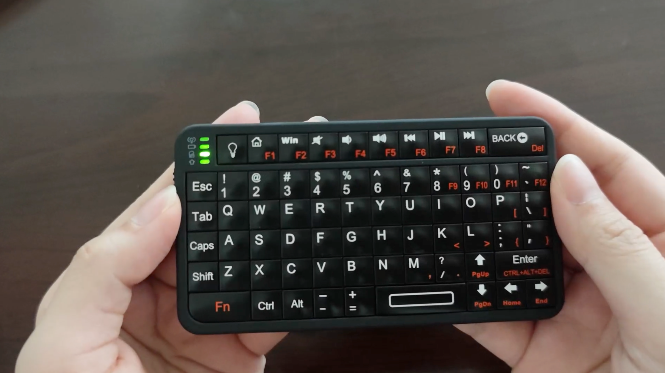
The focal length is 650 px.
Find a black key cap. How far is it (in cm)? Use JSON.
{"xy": [421, 298], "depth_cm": 26.3}
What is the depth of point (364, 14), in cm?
31.6
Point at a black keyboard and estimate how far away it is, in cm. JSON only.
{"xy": [366, 224], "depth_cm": 26.2}
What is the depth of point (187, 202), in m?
0.258
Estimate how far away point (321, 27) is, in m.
0.314
